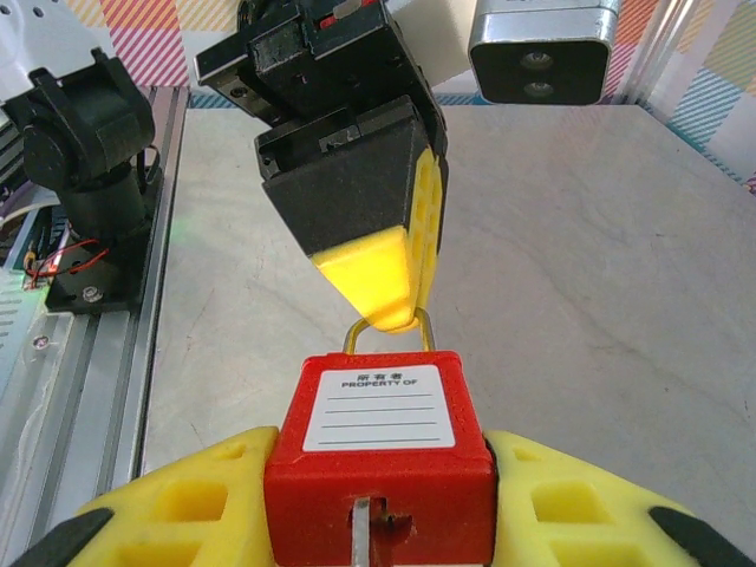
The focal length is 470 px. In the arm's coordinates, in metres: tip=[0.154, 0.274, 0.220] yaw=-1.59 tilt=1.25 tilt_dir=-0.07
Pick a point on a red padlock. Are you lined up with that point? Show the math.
Red padlock: pixel (382, 430)
Spot straight below the gripper: (380, 460)
Offset right in the picture ≈ -0.002 m
Offset up in the picture ≈ -0.001 m
Picture right, in the arm's axes = (cos(yaw), sin(yaw)) = (cos(-1.59), sin(-1.59)) = (-0.019, -1.000)
Picture up, in the arm's axes = (-sin(yaw), cos(yaw)) = (1.000, -0.019)
Move = offset right × picture right + offset up × picture up = -0.002 × (-0.019, -1.000) + (-0.001) × (1.000, -0.019) = (-0.001, 0.002) m
Target = tip + move = (0.154, 0.274) + (-0.001, 0.002) = (0.153, 0.276) m
Distance to move = √((-0.001)² + 0.002²) = 0.002 m
Lined up (within 0.02 m)? 0.002 < 0.02, so yes
